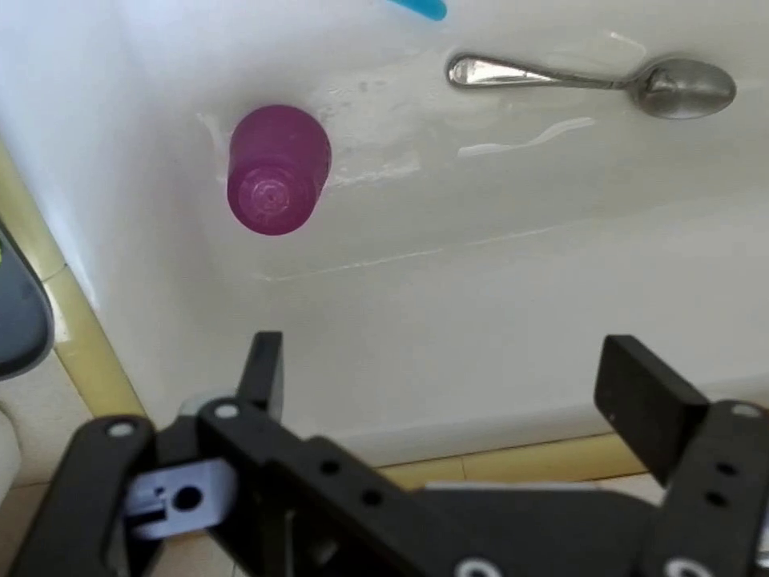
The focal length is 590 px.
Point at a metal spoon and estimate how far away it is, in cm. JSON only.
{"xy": [684, 89], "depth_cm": 40.2}
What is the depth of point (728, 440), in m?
0.102
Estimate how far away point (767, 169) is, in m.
0.453
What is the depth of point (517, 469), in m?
0.391
